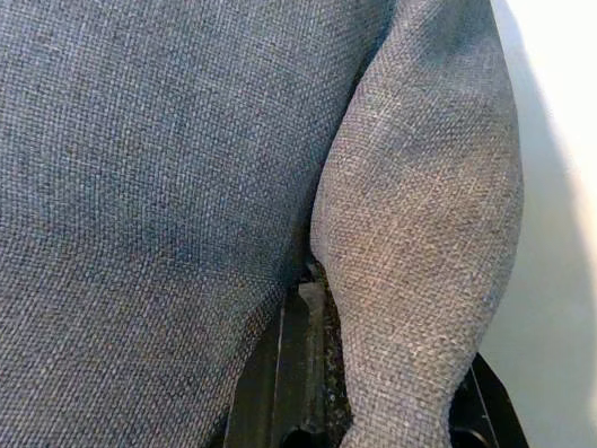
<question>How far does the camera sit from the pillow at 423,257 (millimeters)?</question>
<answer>71 millimeters</answer>
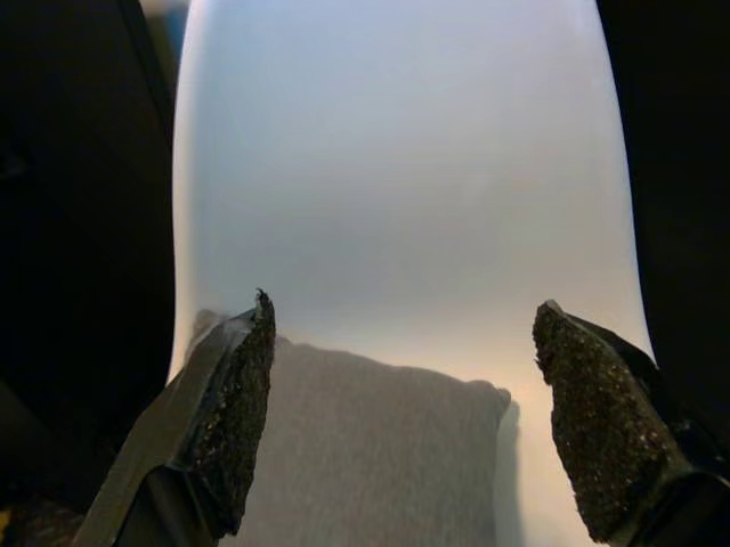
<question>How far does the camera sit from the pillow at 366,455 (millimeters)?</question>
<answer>291 millimeters</answer>
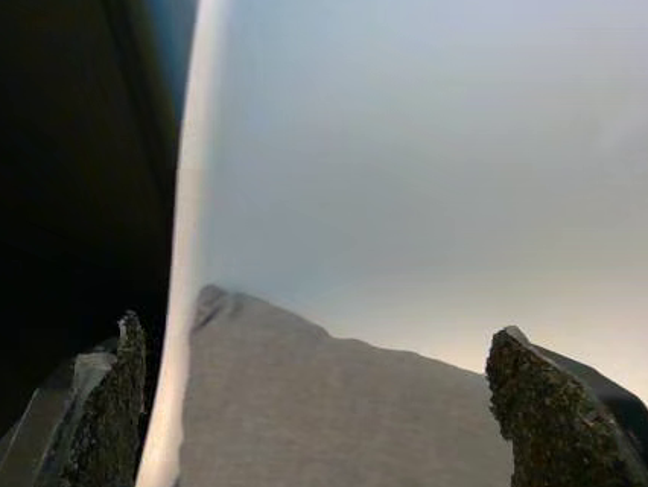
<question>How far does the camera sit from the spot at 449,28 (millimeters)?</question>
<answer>331 millimeters</answer>
